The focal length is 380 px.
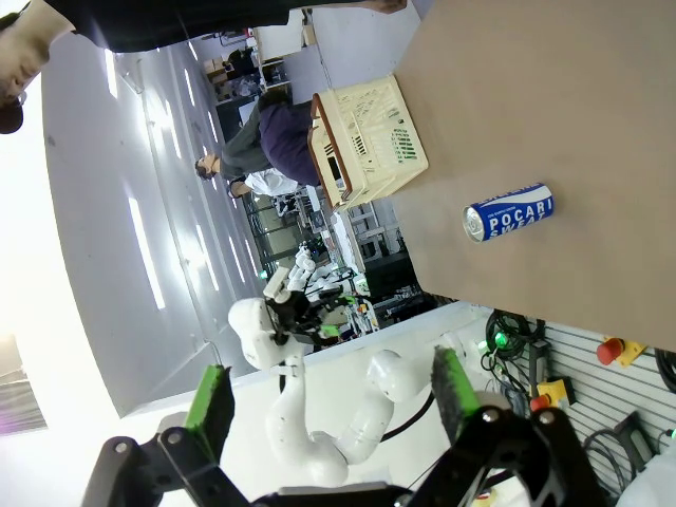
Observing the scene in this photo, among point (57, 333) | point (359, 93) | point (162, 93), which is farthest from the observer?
point (162, 93)

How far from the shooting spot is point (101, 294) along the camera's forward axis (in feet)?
7.196

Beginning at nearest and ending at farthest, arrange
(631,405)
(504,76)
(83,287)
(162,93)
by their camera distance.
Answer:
(504,76)
(631,405)
(83,287)
(162,93)

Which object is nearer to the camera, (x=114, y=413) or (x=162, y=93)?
(x=114, y=413)

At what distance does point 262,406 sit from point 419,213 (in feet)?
4.751

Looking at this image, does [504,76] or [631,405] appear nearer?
[504,76]

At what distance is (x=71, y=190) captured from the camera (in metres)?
2.074

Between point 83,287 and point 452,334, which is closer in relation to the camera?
point 452,334

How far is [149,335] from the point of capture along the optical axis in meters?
2.709

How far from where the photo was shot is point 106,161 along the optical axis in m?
2.688

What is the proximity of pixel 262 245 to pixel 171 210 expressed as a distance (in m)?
2.027

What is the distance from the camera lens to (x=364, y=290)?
327.9 centimetres

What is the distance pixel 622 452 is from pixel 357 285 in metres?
2.793

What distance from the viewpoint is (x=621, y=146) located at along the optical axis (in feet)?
1.068

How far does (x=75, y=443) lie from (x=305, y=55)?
21.761 feet

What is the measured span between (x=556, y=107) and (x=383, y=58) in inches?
119.98

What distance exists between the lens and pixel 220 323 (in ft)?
15.253

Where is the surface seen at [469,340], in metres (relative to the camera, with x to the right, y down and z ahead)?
(0.376, 0.226, 1.031)

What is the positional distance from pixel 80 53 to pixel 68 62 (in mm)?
327

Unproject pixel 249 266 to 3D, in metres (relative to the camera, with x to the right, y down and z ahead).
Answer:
(-1.433, 0.079, 6.033)

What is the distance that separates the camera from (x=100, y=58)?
278.3 cm

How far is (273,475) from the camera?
1.940m

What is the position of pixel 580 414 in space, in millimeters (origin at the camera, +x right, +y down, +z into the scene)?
(575, 363, 722)
